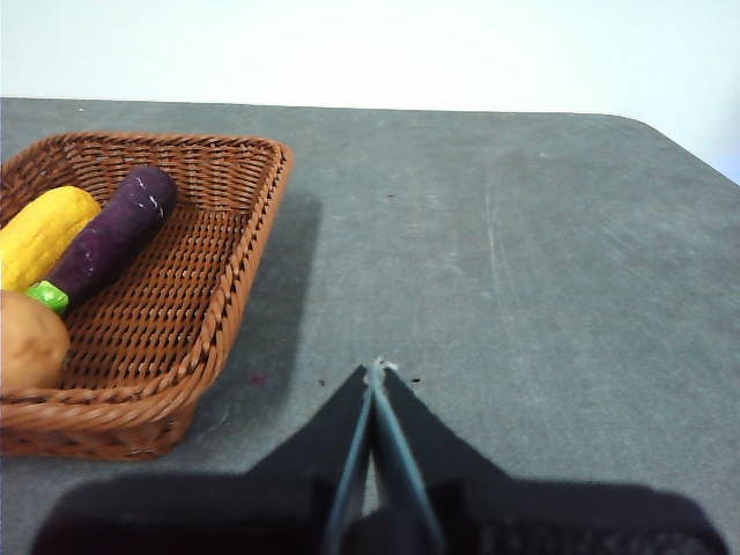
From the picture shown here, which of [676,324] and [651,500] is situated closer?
[651,500]

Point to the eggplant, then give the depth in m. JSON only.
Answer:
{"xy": [110, 235], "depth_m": 0.317}

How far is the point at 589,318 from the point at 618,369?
0.05 m

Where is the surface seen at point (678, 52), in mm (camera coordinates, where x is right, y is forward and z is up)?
(389, 681, 292)

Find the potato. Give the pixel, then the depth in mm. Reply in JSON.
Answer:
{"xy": [26, 345], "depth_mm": 223}

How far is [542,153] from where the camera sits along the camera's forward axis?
605 millimetres

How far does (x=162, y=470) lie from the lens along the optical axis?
0.24m

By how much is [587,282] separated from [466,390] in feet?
0.50

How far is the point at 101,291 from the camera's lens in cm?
31.4

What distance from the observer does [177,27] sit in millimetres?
638

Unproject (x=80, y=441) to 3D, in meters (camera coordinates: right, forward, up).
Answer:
(-0.128, 0.225, -0.071)

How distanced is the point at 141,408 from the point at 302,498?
0.525 ft

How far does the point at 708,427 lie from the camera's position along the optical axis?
27.9 centimetres

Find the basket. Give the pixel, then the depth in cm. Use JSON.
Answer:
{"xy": [221, 290], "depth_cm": 25.8}

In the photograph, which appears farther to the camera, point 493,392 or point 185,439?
point 493,392

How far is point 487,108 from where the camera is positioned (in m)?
0.72

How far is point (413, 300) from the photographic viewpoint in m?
0.36

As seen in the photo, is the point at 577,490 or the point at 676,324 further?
the point at 676,324

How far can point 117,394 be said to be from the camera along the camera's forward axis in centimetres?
19.2

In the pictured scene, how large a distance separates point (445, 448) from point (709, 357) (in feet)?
1.00
